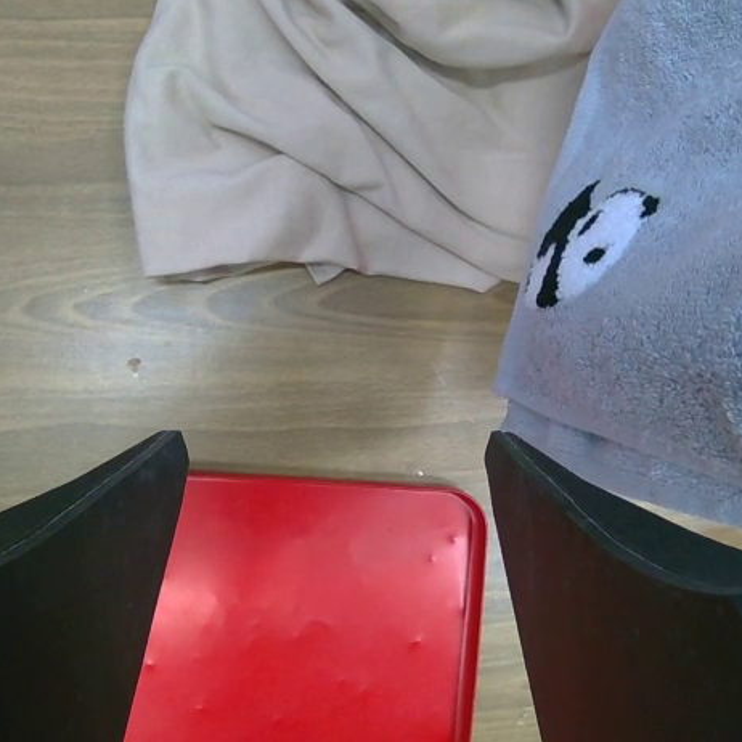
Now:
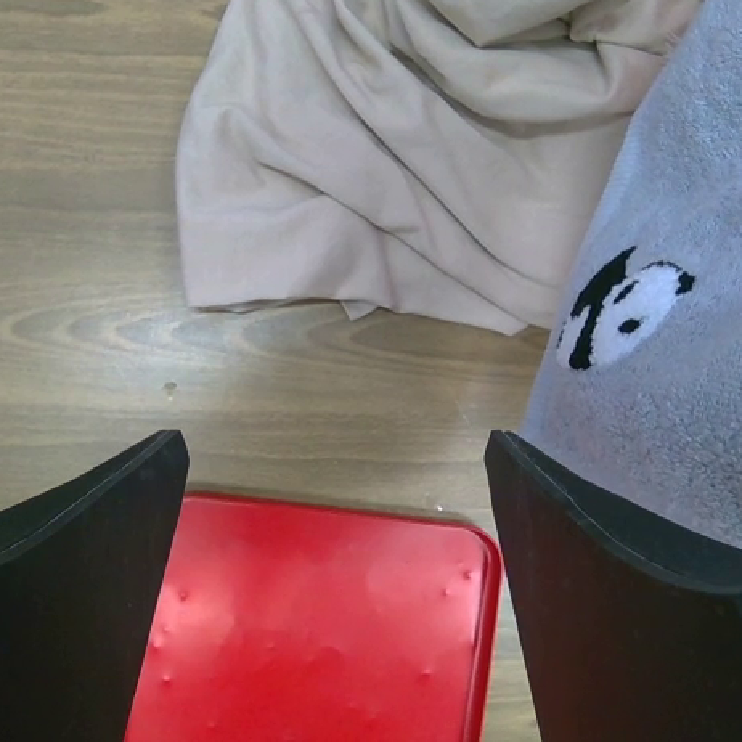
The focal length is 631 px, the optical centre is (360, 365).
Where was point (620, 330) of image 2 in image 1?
[586, 260]
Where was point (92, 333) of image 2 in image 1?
[49, 311]
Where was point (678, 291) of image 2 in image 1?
[643, 214]
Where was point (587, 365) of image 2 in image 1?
[553, 301]
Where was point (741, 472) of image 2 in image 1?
[710, 381]
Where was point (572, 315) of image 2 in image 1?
[538, 256]
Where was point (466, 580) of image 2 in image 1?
[451, 545]
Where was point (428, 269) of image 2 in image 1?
[393, 227]
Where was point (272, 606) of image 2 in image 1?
[254, 582]
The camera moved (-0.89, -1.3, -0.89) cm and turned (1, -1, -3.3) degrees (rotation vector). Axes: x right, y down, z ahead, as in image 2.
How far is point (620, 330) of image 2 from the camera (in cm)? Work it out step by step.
Match in image 1: (586, 260)
Lens distortion: small
Without the rotation = (586, 260) rotated by (-1, 1, 3.3) degrees = (603, 284)
Parallax in y = 284 - 330 = -46 px
Pixels from centre = 284 - 365 = -81 px
Depth = (focal length · move down - pixels from centre · move ahead) / parallax = (631 · (-1.3) - (-81) · (-0.89)) / (-46) = (-820.3 - 72.09) / (-46) = -892.39 / (-46) = 19.4 cm
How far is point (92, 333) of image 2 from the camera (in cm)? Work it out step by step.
Match in image 1: (49, 311)
Lens distortion: small
Without the rotation = (49, 311) rotated by (-1, 1, 3.3) degrees = (66, 305)
Parallax in y = 305 - 333 = -28 px
Pixels from centre = 305 - 365 = -60 px
Depth = (focal length · move down - pixels from centre · move ahead) / parallax = (631 · (-1.3) - (-60) · (-0.89)) / (-28) = (-820.3 - 53.4) / (-28) = -873.7 / (-28) = 31.2 cm
